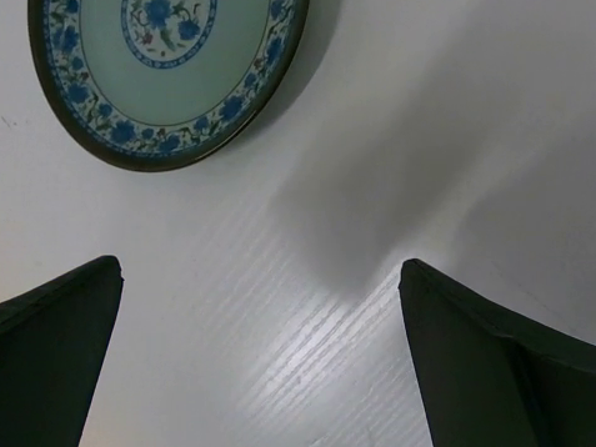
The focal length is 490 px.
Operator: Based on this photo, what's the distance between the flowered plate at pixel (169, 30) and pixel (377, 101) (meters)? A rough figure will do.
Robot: Roughly 0.10 meters in a straight line.
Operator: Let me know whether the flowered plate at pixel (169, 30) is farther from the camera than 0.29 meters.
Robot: No.
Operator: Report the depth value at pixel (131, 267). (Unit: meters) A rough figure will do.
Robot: Approximately 0.24 meters.
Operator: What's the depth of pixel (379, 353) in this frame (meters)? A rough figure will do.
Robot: I'd say 0.19 meters.
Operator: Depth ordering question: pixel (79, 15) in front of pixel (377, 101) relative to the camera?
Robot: No.
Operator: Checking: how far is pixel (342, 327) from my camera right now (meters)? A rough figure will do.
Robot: 0.20 meters or so.
